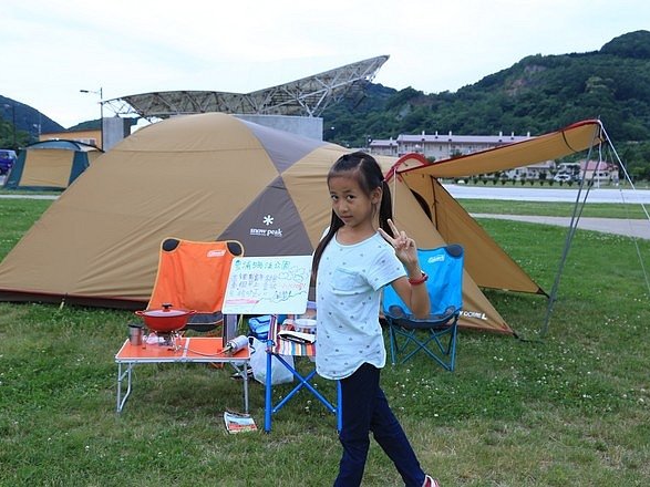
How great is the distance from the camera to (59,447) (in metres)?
3.13

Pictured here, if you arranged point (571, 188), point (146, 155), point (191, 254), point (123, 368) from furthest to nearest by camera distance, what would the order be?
1. point (571, 188)
2. point (146, 155)
3. point (191, 254)
4. point (123, 368)

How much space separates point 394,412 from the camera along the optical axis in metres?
3.71

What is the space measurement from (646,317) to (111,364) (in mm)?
5283

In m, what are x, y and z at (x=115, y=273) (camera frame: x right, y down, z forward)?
(-1.97, 0.29, 5.59)

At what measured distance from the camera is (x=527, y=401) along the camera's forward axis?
398cm

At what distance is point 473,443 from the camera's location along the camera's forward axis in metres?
3.31

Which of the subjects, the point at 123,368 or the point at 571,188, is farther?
the point at 571,188

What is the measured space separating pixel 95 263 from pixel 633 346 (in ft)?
16.3

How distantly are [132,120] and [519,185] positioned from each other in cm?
3343

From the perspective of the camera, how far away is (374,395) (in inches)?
94.9

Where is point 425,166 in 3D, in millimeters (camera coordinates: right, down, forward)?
(973, -744, 5732)

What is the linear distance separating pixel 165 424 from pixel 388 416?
1589 mm

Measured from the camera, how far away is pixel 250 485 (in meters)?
2.83

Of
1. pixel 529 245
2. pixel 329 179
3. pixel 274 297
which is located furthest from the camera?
pixel 529 245

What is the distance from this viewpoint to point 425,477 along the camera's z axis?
2.59m

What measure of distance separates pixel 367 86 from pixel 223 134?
51.7 meters

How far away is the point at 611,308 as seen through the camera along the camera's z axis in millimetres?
6554

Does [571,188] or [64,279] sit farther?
[571,188]

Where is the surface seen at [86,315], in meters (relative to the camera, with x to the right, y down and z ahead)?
(-2.19, 0.67, 5.47)

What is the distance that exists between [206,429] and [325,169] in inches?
121

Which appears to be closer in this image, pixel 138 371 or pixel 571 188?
pixel 138 371

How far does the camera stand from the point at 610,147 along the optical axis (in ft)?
15.2
